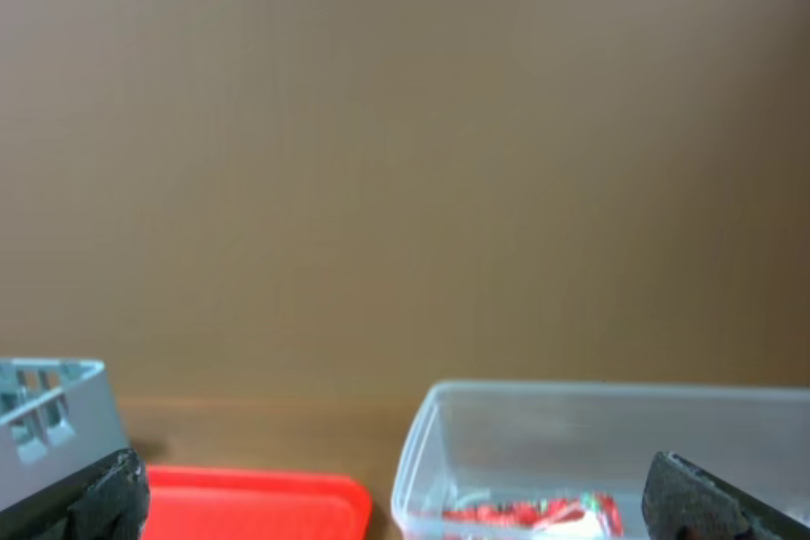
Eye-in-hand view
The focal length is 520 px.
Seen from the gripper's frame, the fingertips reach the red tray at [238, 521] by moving 13.7 centimeters to the left, 29.8 centimeters down and 24.7 centimeters forward.
